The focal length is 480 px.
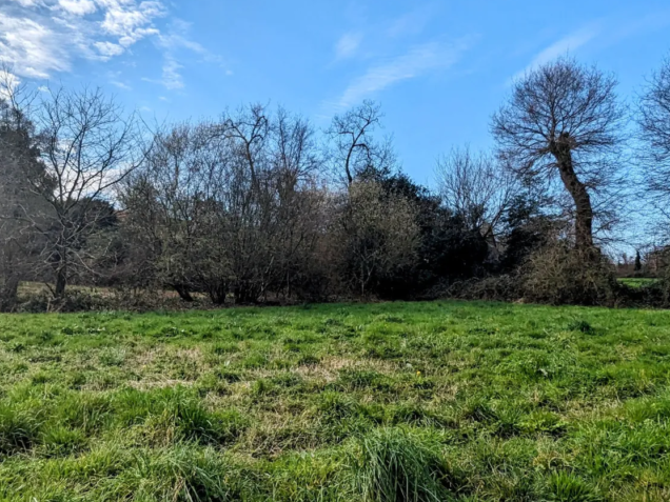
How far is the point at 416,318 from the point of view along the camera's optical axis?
38.7 feet

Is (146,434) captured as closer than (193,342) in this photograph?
Yes

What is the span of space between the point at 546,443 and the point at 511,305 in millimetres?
13504

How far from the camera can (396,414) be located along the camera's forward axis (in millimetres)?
4746

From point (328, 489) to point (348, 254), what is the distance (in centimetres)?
1821

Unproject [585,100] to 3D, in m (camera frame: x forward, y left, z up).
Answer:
(20.72, -10.18, 6.21)

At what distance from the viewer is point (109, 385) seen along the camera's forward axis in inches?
213

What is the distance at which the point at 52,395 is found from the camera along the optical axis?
476 centimetres

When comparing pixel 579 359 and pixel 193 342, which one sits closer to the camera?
pixel 579 359

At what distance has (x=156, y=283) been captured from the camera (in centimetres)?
1645

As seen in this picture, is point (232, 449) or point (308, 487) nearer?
point (308, 487)

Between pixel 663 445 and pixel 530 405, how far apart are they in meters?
1.28

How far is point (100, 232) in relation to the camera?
15862 millimetres

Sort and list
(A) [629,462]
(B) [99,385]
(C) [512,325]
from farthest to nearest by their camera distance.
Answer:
1. (C) [512,325]
2. (B) [99,385]
3. (A) [629,462]

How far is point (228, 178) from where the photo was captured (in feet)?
59.7

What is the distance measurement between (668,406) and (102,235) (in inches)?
622

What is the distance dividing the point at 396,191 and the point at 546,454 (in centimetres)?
2028

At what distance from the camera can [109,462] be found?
10.9ft

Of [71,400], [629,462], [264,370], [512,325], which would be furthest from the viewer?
[512,325]

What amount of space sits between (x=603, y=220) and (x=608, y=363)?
15.0 meters

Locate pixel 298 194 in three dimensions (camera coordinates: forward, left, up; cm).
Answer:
(1943, 160, 231)

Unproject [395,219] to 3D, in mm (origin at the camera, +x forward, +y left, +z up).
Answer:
(21083, -2502, 1359)

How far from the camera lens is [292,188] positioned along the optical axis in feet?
63.4
